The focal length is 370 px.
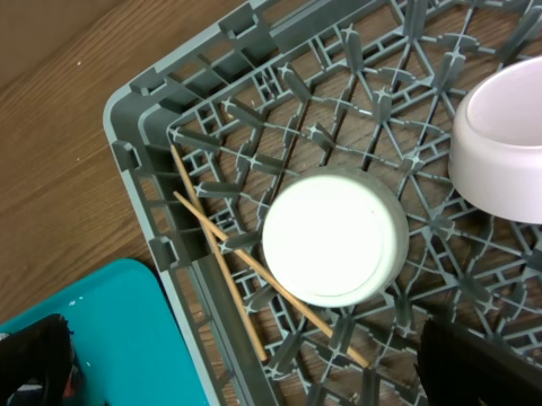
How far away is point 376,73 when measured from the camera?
342 millimetres

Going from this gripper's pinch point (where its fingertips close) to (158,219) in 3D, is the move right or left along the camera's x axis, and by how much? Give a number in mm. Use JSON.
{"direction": "left", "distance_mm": 102}

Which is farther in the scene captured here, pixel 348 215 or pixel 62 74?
pixel 62 74

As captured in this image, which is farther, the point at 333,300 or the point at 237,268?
the point at 237,268

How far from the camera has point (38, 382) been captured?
3.06 inches

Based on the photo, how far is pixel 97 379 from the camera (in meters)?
0.448

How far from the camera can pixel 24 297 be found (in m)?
0.489

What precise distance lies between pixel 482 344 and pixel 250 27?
292 millimetres

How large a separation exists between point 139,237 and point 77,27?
28.3cm

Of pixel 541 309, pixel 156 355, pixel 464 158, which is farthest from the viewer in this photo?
pixel 156 355

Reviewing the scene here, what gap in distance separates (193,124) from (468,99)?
257 millimetres

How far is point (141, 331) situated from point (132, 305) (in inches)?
1.29

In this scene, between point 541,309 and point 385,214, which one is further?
point 541,309

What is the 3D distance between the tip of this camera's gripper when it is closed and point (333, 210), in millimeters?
181

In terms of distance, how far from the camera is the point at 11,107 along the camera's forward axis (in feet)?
1.627

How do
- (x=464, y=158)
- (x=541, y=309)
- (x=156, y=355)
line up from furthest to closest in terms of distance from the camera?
(x=156, y=355) > (x=541, y=309) > (x=464, y=158)

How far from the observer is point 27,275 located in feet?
1.596

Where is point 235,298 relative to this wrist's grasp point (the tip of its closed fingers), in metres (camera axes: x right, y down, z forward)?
(-0.029, 0.063, 0.277)

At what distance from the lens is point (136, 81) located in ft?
1.023

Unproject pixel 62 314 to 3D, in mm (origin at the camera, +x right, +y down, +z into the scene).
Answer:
(-277, 148, 466)

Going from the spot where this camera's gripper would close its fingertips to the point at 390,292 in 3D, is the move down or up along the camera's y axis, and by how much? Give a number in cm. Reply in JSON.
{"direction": "down", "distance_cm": 4.6}

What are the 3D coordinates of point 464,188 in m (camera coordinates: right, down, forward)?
(0.132, -0.010, 0.260)

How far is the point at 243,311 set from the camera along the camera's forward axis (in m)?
0.369

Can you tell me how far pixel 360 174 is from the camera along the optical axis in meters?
0.293

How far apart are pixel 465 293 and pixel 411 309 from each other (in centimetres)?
4.4

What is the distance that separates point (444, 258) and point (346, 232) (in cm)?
11.5

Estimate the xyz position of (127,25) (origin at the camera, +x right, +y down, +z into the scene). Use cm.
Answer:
(-17.8, -22.0, 43.7)
